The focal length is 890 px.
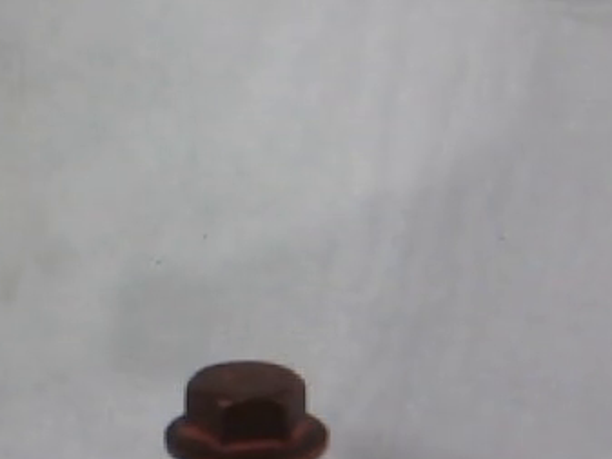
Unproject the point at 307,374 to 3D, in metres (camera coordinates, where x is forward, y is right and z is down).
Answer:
(0.198, 0.000, 0.032)

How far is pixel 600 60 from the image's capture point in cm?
20.7

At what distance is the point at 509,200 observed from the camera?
0.204m

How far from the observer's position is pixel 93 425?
19.2 cm

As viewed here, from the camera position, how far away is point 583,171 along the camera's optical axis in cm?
20.6

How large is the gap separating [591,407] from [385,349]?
0.160 feet

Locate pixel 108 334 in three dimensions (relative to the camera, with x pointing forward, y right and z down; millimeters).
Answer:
(192, -43, 23)

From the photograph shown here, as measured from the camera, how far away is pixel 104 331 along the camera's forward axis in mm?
192

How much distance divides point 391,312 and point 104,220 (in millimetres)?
67

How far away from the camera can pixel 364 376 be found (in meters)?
0.200

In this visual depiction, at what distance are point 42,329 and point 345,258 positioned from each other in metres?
0.069

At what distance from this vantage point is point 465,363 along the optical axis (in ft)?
0.665

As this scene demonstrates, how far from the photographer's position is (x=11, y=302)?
0.190 meters

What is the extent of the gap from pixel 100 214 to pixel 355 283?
0.058 m

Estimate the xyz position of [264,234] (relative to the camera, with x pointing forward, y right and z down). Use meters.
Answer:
(0.197, -0.009, 0.001)

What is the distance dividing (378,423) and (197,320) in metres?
0.047

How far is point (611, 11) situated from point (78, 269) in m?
0.131

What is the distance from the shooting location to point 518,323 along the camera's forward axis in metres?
0.204
